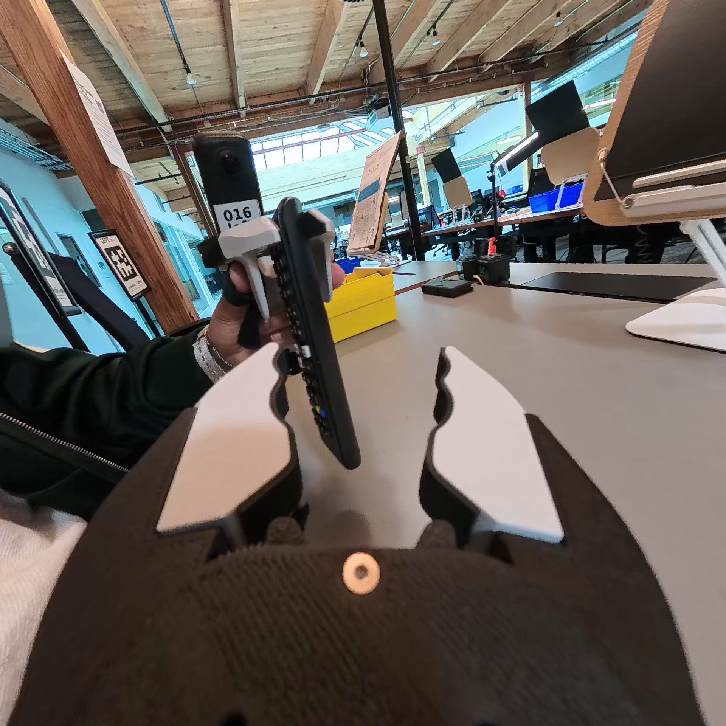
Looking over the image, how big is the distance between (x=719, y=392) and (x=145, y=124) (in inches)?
260.37

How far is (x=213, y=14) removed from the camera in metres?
3.291

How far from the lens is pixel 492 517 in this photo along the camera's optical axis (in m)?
0.064

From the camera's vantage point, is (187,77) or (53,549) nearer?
(53,549)

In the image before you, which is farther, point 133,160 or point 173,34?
point 133,160

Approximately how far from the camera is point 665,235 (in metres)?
1.462

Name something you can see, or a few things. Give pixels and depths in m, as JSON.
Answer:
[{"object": "remote", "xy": [314, 330], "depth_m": 0.182}]

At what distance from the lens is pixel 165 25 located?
128.04 inches

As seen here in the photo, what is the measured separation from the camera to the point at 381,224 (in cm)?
120.7

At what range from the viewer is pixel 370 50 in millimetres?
4664

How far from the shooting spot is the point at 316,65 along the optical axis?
14.520 feet

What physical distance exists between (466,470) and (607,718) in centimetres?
4.0

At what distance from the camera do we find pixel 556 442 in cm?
8.1

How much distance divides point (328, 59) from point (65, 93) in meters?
4.133

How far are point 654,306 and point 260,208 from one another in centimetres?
48.9

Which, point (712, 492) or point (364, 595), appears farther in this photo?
point (712, 492)

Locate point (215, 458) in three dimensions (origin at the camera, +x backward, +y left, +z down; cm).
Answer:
(-7.5, 3.6, 2.3)

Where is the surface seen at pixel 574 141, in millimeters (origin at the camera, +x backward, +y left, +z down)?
(-1581, -1098, -1151)
